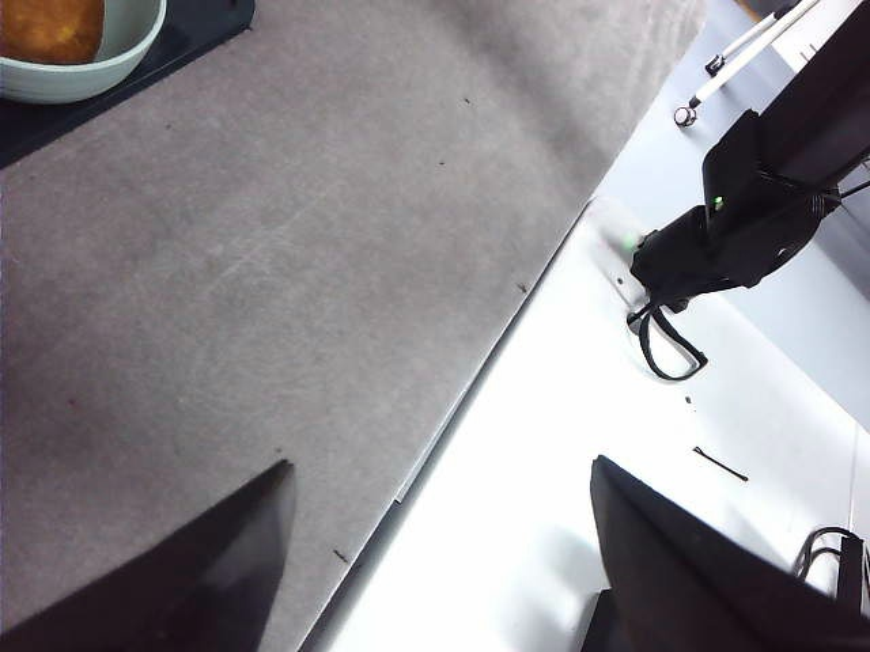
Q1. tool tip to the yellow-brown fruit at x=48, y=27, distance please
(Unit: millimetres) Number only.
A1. 312

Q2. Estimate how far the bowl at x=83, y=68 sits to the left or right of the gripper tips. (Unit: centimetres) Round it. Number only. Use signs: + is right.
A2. -17

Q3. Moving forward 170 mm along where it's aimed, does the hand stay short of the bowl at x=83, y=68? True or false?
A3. True.

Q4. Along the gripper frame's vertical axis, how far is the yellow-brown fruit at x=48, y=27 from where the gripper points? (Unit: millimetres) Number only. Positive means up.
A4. 102

